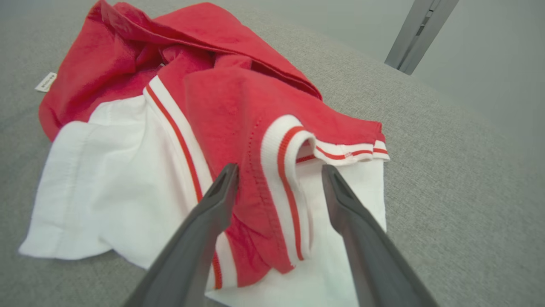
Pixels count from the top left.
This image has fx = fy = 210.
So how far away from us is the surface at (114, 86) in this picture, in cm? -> 19.4cm.
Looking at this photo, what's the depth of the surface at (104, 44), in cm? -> 19.8cm.
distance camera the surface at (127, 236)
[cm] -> 11.9cm.
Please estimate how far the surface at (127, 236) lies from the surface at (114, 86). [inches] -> 5.8in.
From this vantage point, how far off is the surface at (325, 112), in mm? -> 163mm.
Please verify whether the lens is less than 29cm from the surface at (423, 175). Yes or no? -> Yes.
